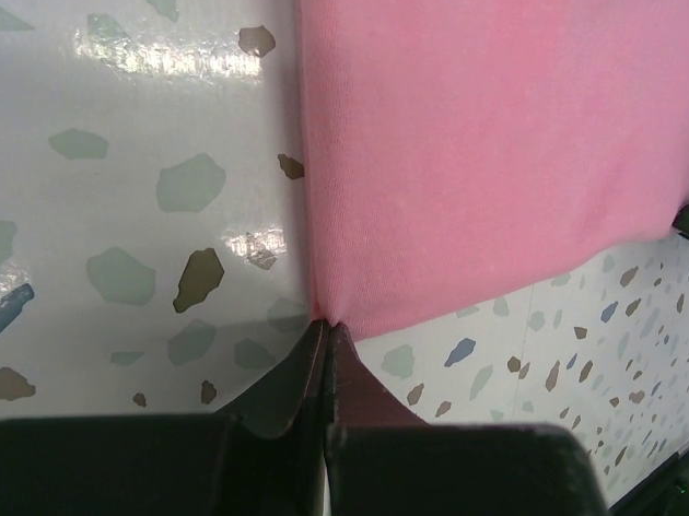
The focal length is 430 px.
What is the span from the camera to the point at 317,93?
125 mm

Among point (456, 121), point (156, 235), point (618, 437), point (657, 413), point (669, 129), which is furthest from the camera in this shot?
point (657, 413)

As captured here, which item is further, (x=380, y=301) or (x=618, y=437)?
(x=618, y=437)

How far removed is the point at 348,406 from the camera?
78 mm

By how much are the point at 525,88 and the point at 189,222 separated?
5.12 inches

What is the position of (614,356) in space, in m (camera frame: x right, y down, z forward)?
(0.190, 0.070, 0.293)

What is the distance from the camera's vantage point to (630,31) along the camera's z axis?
18.1 centimetres

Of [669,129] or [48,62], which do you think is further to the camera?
[669,129]

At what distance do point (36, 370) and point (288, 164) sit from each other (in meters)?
0.087

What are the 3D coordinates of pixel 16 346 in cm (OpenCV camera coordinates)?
(-8.2, 2.2, 10.7)

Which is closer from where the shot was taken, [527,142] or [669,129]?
[527,142]

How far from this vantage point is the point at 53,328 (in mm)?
109

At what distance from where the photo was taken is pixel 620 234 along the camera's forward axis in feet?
0.700

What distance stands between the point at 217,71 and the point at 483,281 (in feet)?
0.411

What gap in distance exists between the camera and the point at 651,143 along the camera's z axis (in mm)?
210

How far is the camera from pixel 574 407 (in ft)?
0.926

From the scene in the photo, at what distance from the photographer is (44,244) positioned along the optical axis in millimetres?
103

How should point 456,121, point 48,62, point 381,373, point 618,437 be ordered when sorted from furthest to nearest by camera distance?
point 618,437, point 381,373, point 456,121, point 48,62

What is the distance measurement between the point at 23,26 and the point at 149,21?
2.5cm

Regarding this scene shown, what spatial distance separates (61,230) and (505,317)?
18.8 cm

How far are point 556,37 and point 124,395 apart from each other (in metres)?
0.193

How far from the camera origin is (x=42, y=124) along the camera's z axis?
3.82 inches

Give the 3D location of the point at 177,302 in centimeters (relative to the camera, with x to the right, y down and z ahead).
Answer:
(-4.8, 1.3, 12.4)
